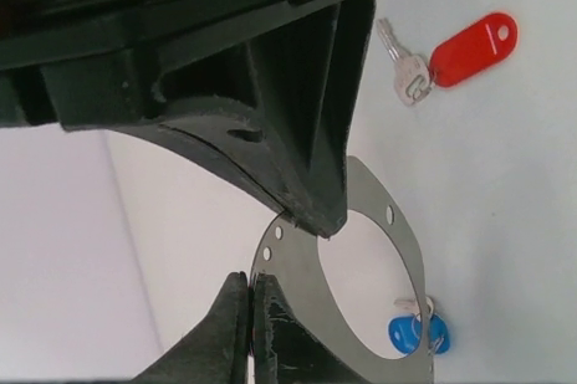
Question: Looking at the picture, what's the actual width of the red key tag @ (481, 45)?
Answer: 2.1 cm

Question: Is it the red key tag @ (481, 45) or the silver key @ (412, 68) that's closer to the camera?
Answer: the red key tag

